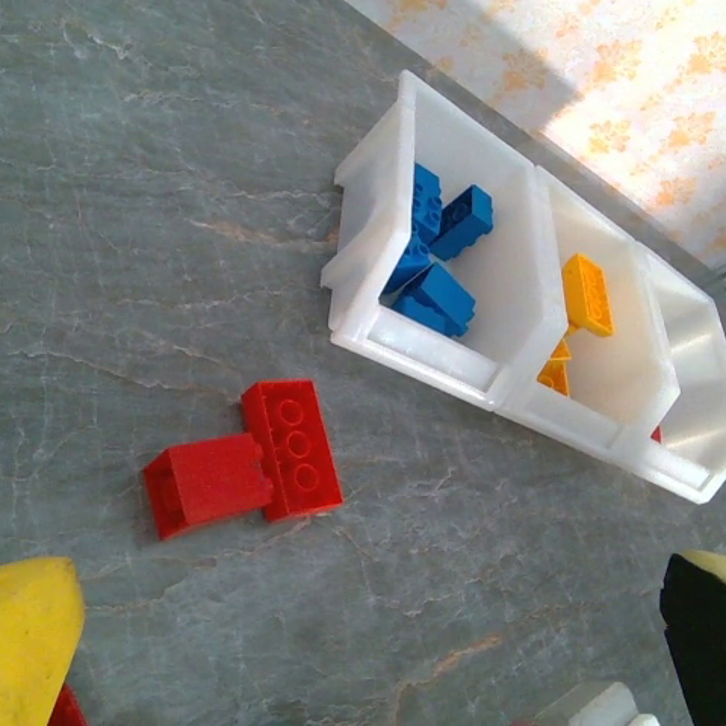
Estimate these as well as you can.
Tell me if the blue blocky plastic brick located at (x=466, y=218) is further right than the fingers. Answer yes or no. yes
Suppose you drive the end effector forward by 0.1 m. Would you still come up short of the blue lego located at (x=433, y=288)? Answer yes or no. yes
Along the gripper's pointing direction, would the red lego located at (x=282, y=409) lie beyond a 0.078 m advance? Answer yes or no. yes
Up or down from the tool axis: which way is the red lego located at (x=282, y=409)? down
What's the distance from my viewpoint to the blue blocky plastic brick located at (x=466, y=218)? around 0.41 m
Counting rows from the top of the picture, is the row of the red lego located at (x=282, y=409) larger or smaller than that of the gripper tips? smaller
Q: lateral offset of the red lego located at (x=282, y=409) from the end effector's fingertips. left: 0.04 m
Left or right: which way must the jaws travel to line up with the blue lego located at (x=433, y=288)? right
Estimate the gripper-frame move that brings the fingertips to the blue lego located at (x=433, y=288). right: 0.04 m, down: 0.05 m, forward: 0.29 m
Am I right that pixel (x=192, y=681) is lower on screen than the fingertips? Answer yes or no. yes
